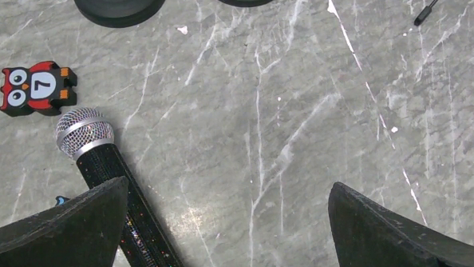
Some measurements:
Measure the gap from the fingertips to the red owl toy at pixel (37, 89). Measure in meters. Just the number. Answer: 0.293
